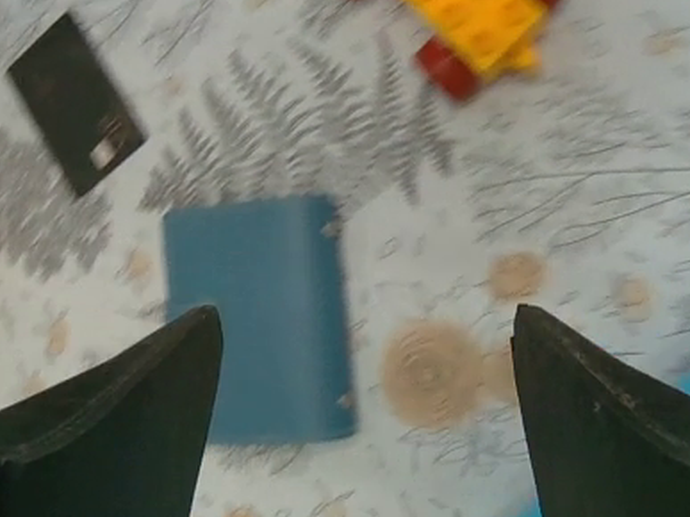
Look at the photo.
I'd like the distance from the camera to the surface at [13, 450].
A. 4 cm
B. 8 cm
B
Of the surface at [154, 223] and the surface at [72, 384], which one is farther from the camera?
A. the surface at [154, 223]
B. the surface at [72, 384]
A
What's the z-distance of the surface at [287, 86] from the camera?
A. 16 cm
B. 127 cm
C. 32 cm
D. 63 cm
C
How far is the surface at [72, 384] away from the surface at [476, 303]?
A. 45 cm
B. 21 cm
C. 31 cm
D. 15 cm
B
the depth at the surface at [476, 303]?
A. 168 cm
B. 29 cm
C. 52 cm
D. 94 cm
B
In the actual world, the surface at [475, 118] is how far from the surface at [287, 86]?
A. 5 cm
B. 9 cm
B
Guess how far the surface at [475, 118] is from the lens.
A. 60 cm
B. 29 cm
B
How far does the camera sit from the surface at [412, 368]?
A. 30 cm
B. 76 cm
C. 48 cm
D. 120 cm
A
